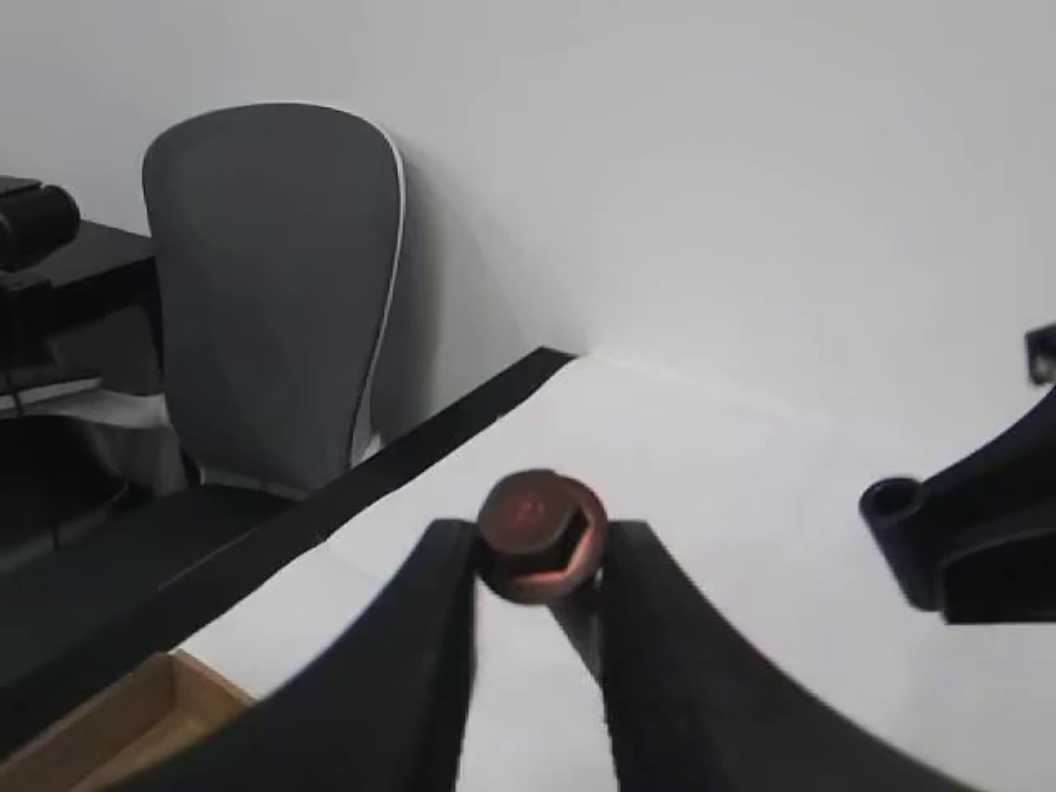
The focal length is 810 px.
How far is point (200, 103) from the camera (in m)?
1.157
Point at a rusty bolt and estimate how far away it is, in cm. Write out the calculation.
Location: (545, 527)
Endpoints: (542, 471), (542, 603)
Size in pixels = 603 - 471 = 132 px
Actual size: about 1.9 cm
Distance from the camera = focal length * actual size / size in pixels = 810 * 1.9 / 132 = 11.7 cm
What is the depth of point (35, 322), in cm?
118.5
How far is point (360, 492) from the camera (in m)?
0.716
